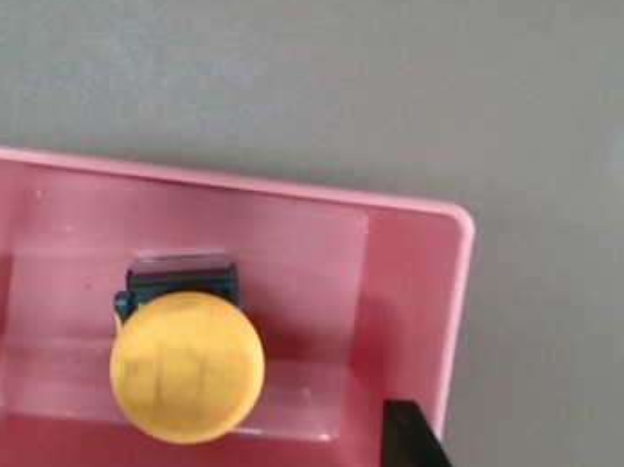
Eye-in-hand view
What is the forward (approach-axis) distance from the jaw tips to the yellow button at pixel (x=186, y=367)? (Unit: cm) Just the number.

1.0

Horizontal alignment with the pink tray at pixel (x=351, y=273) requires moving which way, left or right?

right

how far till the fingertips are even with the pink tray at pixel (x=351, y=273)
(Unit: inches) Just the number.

3.7

